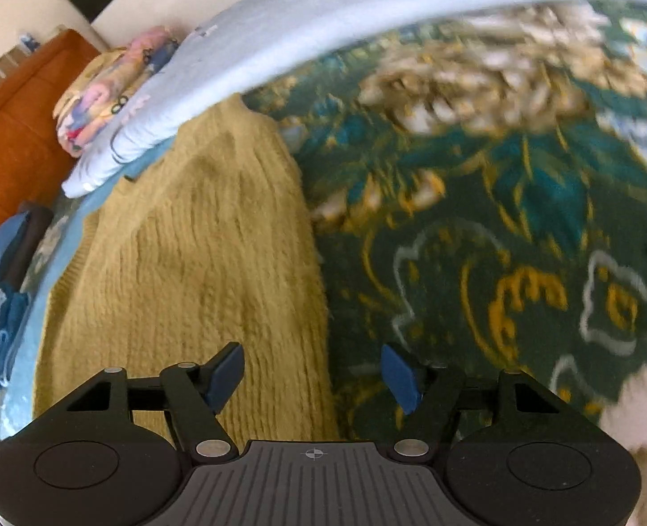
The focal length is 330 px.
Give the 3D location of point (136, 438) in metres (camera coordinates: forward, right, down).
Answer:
(0.052, -0.037, 0.035)

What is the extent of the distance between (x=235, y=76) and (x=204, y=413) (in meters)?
0.510

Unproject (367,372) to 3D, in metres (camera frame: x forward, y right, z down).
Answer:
(0.160, 0.022, 0.054)

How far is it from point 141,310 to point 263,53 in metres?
0.396

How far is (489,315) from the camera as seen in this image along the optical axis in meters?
0.145

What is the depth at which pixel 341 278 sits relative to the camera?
0.652ft

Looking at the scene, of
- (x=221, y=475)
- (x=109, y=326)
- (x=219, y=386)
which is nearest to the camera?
(x=221, y=475)

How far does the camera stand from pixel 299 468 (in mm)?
51

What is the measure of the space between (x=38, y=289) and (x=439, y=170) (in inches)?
33.75

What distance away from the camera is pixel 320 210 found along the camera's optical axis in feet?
0.788

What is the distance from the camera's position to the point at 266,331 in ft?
0.602

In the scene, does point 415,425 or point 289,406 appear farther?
point 289,406

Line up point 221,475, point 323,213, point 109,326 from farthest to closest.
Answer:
point 109,326 > point 323,213 > point 221,475

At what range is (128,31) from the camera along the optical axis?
1.350 metres

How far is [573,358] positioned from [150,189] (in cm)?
48.0

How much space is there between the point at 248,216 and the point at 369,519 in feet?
0.736

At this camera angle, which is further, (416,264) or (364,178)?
(364,178)

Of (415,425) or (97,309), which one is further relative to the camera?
(97,309)

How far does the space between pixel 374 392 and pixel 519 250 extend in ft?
0.342

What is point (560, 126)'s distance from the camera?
0.586 feet

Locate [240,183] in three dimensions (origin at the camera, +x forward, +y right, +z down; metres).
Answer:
(0.272, -0.069, -0.067)

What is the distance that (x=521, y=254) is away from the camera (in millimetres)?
152

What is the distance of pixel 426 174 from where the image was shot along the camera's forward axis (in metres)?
0.211
